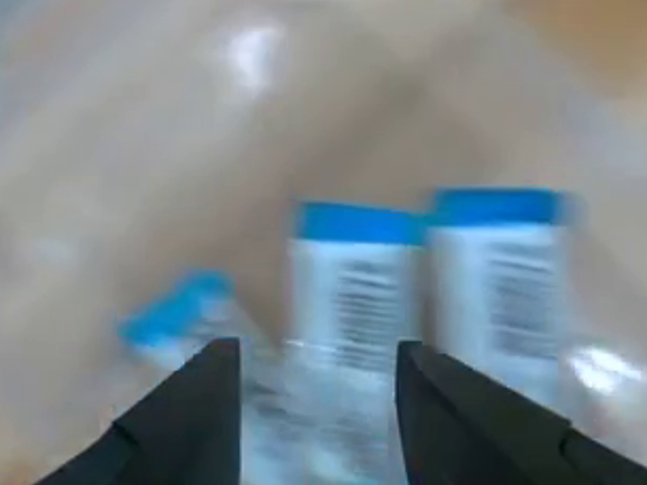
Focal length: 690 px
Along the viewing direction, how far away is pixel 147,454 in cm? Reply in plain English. The camera is 6.6 cm from pixel 147,454.
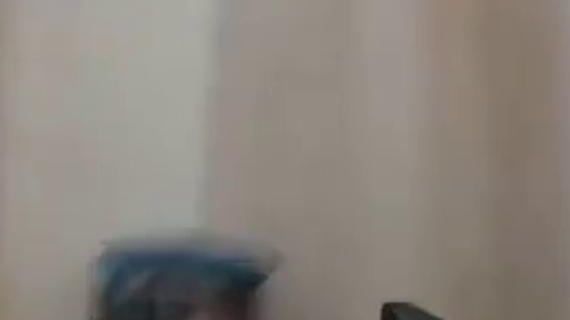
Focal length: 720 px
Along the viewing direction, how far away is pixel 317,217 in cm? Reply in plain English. The camera is 13.6 cm from pixel 317,217.
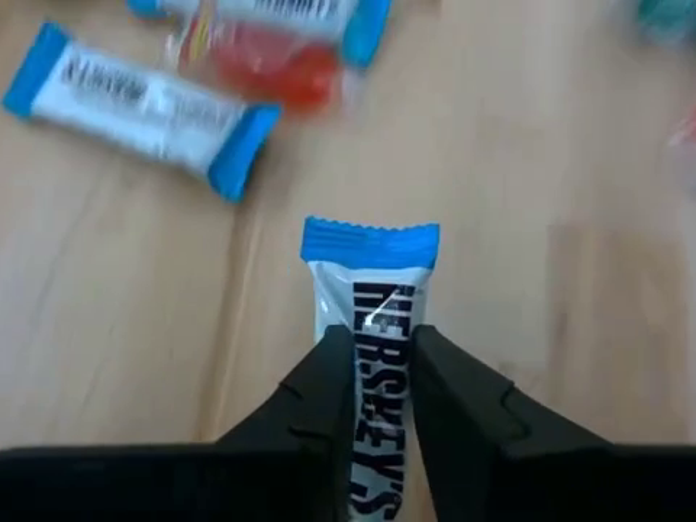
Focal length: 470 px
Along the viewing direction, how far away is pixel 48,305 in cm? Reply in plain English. The camera is 14.3 cm from pixel 48,305.
